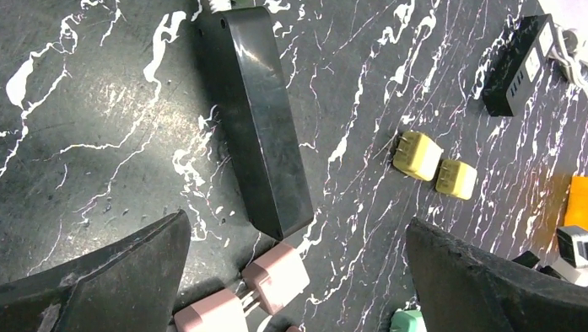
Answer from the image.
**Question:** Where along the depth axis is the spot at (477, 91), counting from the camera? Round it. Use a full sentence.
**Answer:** In camera coordinates, the spot at (477, 91) has a depth of 47 centimetres.

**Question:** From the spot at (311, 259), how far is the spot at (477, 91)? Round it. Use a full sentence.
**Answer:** The Euclidean distance from the spot at (311, 259) to the spot at (477, 91) measures 32 centimetres.

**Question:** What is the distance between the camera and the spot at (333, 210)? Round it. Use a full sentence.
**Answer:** In camera coordinates, the spot at (333, 210) has a depth of 35 centimetres.

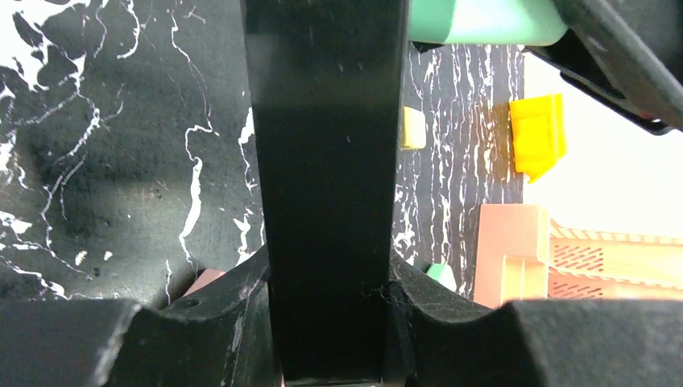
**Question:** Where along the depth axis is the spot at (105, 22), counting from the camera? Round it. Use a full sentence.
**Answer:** In camera coordinates, the spot at (105, 22) has a depth of 18 centimetres.

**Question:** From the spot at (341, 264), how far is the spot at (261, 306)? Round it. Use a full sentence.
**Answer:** The Euclidean distance from the spot at (341, 264) to the spot at (261, 306) measures 2 centimetres.

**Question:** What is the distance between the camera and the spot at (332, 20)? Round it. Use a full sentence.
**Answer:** In camera coordinates, the spot at (332, 20) has a depth of 7 centimetres.

